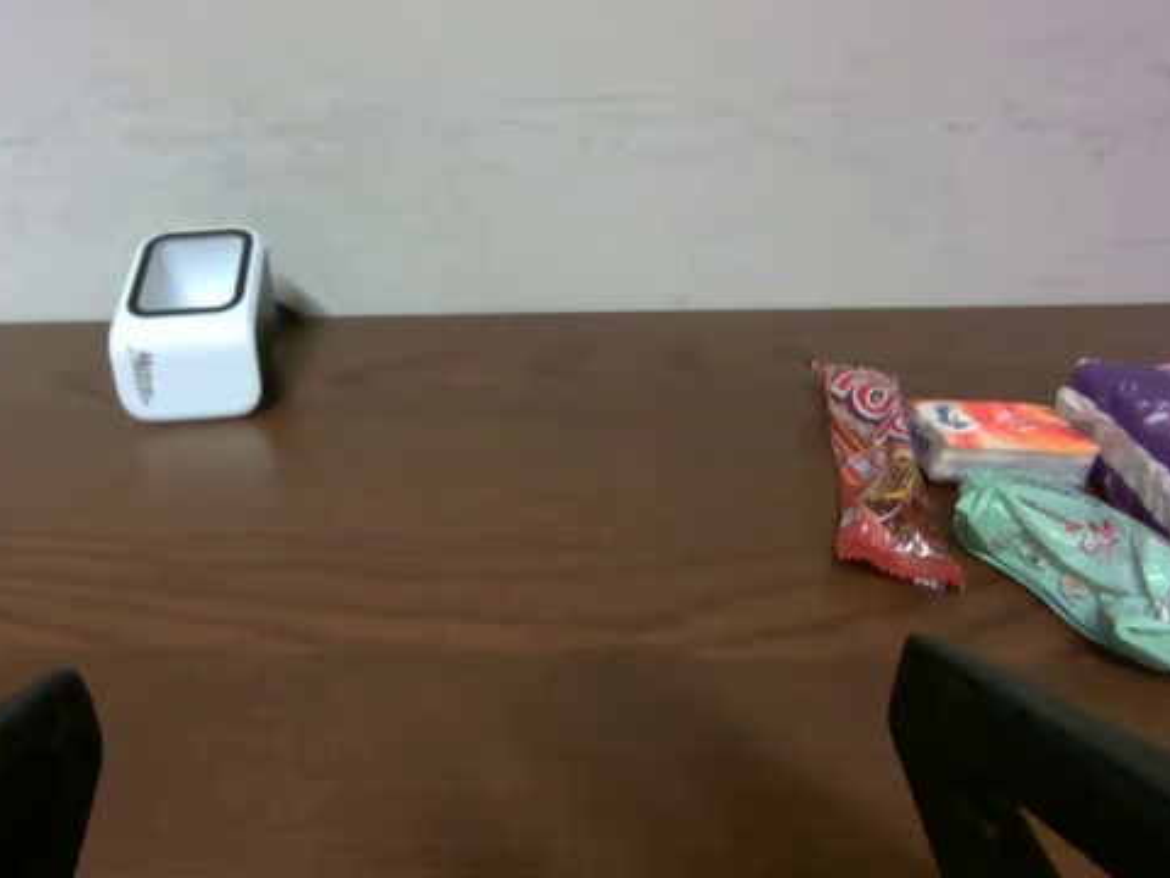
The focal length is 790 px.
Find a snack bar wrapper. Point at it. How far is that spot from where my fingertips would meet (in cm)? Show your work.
Where the fingertips would meet: pixel (471, 726), depth ≈ 9.5 cm
Snack bar wrapper: pixel (1132, 593), depth ≈ 29.2 cm
Ahead = object depth - fingertip depth = 29.2 - 9.5 = 19.7 cm
Right of the fingertips ≈ 24.6 cm
Down from the fingertips ≈ 2.4 cm
Straight-line distance = √(ahead² + right² + down²) = √(19.7² + 24.6² + 2.4²) = 31.6 cm
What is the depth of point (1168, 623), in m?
0.277
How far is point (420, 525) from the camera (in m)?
0.394
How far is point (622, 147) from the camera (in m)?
0.545
